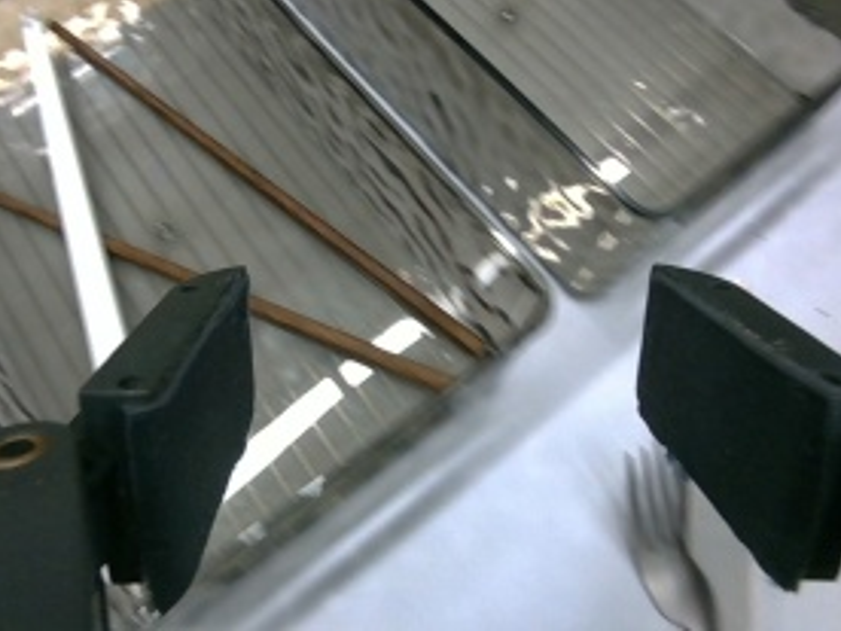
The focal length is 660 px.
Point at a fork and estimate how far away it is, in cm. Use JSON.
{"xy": [671, 577], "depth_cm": 21.9}
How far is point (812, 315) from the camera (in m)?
0.259
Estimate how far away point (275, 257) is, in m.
0.265
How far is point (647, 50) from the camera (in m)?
0.306
